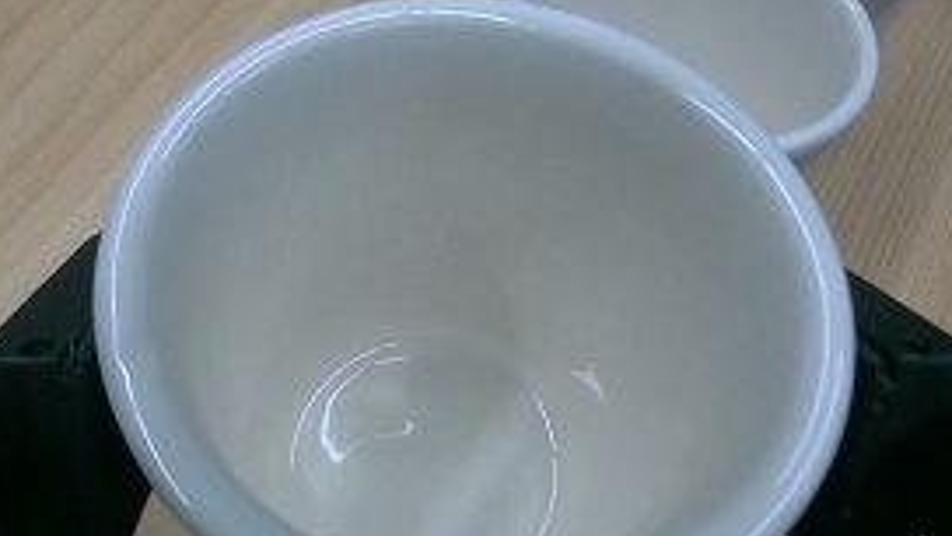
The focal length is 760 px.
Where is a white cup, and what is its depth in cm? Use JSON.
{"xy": [474, 306], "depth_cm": 12.0}
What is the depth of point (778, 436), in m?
0.07
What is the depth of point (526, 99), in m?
0.10
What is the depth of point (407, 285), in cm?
11.7
